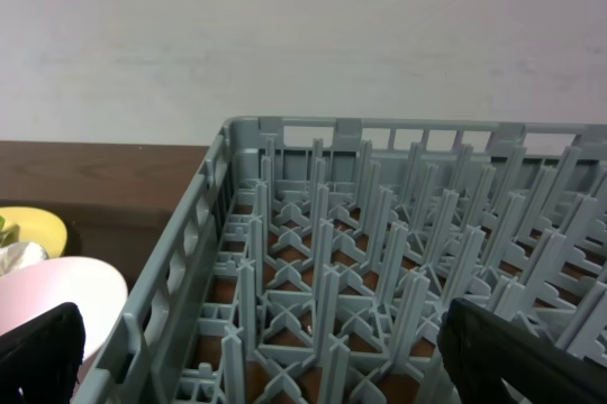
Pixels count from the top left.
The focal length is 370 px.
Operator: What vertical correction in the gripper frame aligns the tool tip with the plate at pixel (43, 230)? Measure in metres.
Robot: 0.123 m down.
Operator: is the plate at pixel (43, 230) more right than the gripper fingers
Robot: No.
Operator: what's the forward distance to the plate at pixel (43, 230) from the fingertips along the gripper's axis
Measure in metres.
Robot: ~0.272 m.
